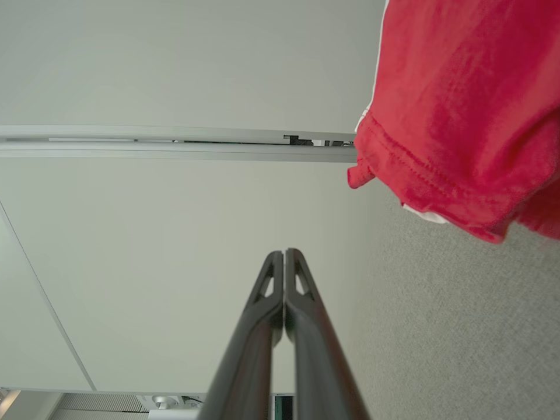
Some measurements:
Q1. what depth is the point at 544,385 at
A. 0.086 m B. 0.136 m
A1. B

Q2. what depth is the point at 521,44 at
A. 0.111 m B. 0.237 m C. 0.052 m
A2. A

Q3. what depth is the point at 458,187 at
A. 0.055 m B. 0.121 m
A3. B

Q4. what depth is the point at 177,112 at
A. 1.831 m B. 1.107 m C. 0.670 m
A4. C

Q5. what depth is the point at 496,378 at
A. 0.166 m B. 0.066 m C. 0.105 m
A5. A

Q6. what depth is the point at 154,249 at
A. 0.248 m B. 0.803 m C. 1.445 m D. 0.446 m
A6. B

